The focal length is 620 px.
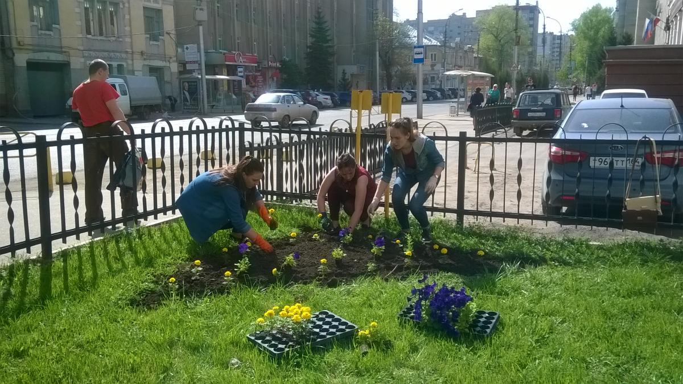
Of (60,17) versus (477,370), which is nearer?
(477,370)

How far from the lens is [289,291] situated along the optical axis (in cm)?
473

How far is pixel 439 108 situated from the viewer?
48594 millimetres

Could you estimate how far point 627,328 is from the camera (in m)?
3.95

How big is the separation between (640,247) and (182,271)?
4.22 m

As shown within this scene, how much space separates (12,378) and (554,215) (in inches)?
233

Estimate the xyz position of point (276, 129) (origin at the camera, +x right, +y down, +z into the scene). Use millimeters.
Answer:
(-884, -857, 8539)

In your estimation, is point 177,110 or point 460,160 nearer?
point 460,160

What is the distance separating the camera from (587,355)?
3.58 meters

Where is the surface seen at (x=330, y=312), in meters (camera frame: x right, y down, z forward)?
(-0.08, 0.81, 4.23)

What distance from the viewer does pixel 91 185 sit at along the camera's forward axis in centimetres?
666

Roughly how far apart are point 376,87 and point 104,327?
70505mm

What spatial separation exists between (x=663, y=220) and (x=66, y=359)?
6.43 meters

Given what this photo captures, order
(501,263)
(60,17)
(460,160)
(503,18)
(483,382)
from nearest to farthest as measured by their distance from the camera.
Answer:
(483,382) < (501,263) < (460,160) < (60,17) < (503,18)

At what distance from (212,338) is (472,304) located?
65.0 inches

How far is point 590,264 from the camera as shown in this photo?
5.51m

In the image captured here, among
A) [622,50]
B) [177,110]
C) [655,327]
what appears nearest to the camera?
[655,327]

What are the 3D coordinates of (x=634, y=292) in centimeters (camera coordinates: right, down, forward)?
(219, 75, 466)

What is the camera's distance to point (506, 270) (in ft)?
17.3

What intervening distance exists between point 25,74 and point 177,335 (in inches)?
1332

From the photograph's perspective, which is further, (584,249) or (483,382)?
(584,249)

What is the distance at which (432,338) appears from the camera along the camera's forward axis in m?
3.81

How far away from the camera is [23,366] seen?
3.48m
